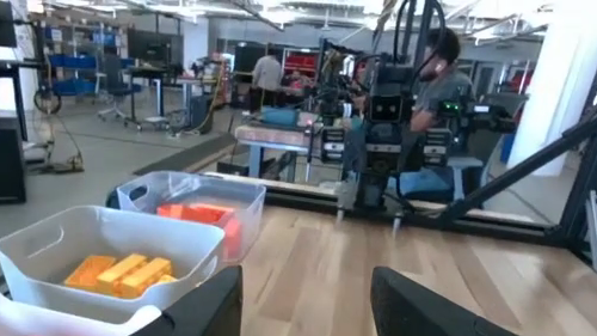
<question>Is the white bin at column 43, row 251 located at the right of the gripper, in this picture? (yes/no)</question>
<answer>No</answer>
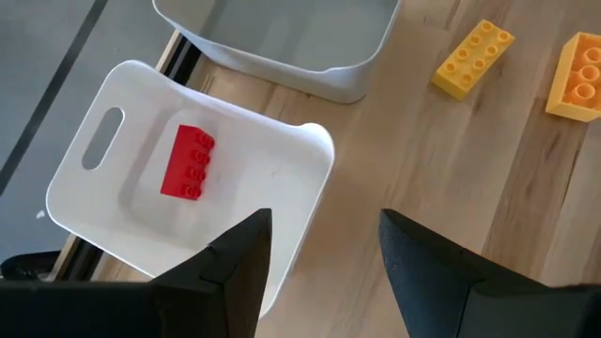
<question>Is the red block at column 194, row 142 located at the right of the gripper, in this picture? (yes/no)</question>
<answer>No</answer>
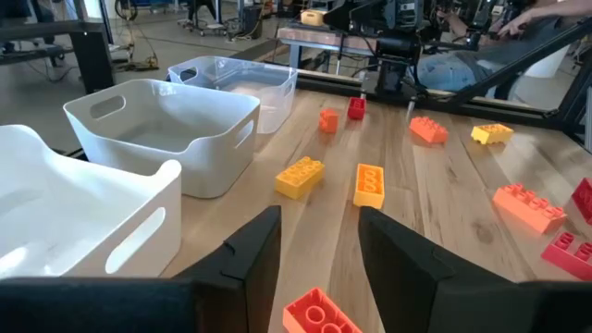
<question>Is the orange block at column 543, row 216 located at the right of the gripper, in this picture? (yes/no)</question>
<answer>Yes</answer>
